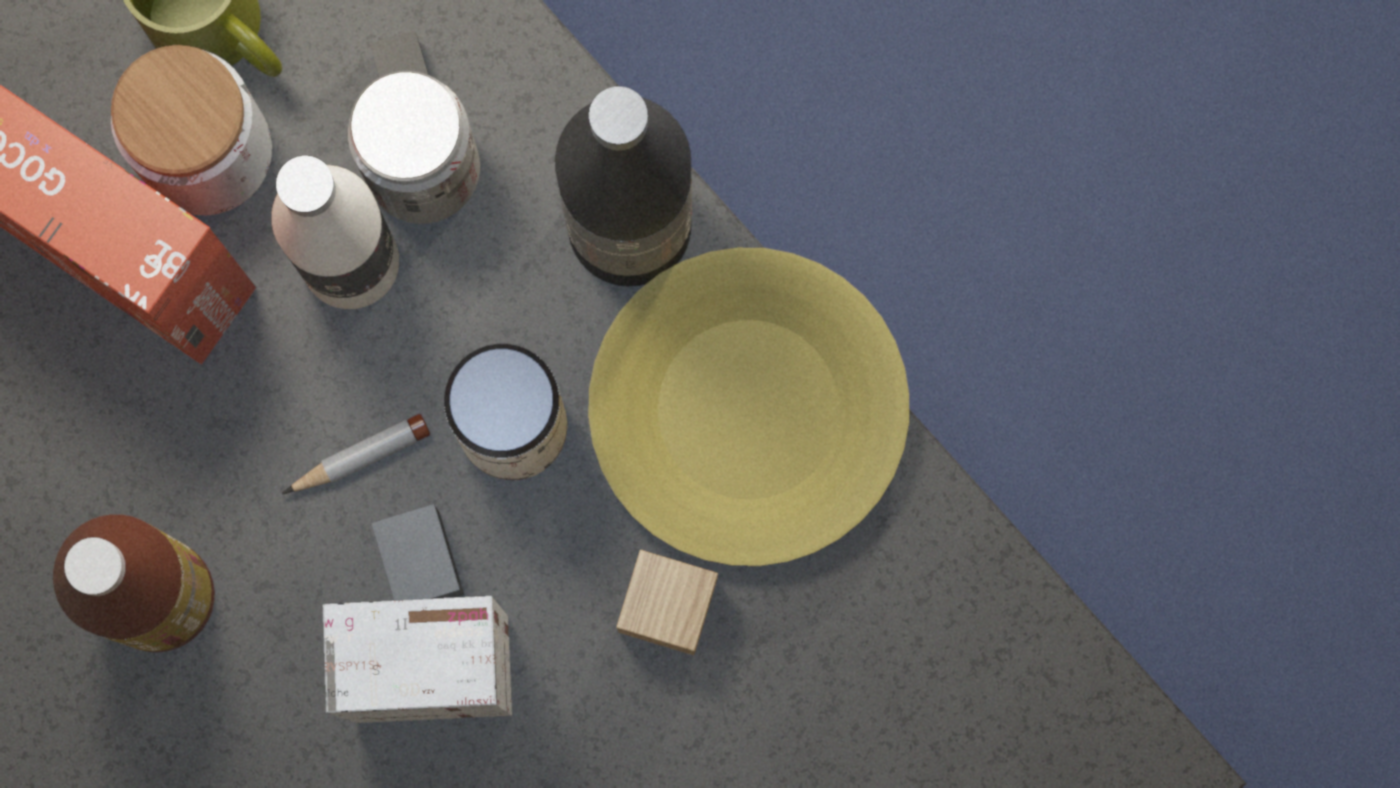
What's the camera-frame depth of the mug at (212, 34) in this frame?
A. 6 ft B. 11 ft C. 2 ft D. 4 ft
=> A. 6 ft
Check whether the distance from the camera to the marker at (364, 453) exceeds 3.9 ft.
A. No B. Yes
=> B. Yes
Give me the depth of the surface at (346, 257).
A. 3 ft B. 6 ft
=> B. 6 ft
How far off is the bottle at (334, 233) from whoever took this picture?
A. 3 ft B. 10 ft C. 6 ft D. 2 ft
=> C. 6 ft
